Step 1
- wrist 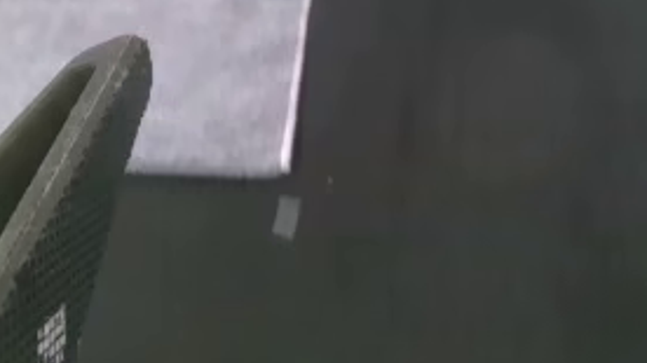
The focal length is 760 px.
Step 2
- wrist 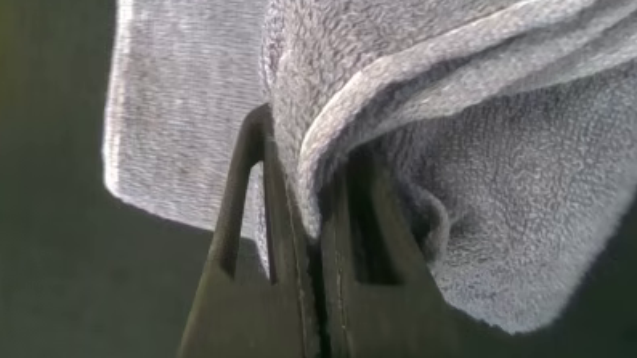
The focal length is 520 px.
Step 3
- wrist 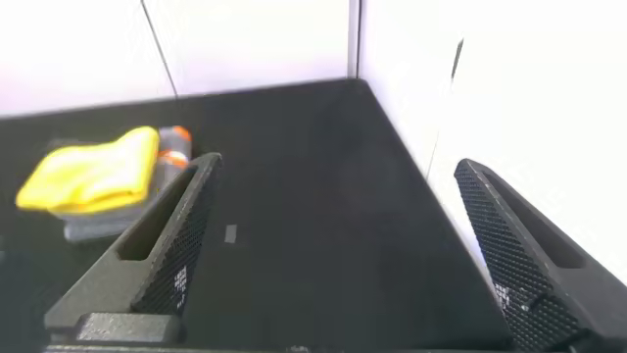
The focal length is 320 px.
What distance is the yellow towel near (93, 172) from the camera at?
around 16.6in
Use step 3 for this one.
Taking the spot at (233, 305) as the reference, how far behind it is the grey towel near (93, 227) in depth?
around 3.1in
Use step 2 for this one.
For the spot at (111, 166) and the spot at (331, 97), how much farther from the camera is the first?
around 3.6in
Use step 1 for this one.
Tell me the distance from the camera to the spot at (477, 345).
around 17.0in
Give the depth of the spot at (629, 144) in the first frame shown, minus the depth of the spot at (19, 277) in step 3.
4.8in
